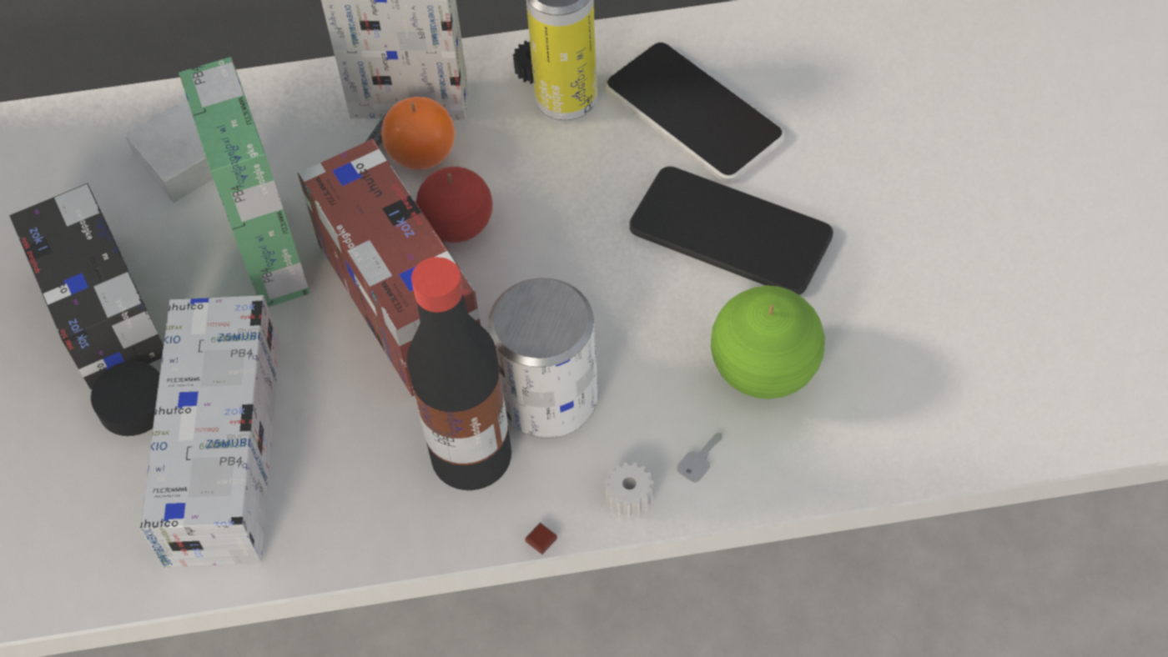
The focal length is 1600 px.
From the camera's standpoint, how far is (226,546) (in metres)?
1.112

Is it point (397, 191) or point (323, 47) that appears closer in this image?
point (397, 191)

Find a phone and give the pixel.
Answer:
(732, 229)

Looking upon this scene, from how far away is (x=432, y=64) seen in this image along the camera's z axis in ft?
4.256

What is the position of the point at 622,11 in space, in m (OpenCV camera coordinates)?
(0.042, -0.343, 1.724)

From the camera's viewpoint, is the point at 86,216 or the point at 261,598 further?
the point at 86,216

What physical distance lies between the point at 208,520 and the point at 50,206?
0.308m

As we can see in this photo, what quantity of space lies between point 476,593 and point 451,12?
822mm

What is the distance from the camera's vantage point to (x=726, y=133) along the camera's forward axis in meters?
1.325

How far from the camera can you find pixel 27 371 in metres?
1.233

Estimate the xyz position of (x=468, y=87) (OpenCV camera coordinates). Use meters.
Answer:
(-0.099, -0.207, 1.372)

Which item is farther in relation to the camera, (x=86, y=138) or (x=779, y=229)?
(x=86, y=138)

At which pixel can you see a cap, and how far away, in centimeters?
(126,398), 119.4 centimeters

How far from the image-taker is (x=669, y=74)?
1363mm

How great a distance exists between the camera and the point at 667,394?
1201mm

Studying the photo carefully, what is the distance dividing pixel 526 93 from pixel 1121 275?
0.510 meters

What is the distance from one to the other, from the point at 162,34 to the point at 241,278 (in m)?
0.488

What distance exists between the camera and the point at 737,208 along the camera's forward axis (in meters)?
1.283

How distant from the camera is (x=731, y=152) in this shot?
51.76 inches
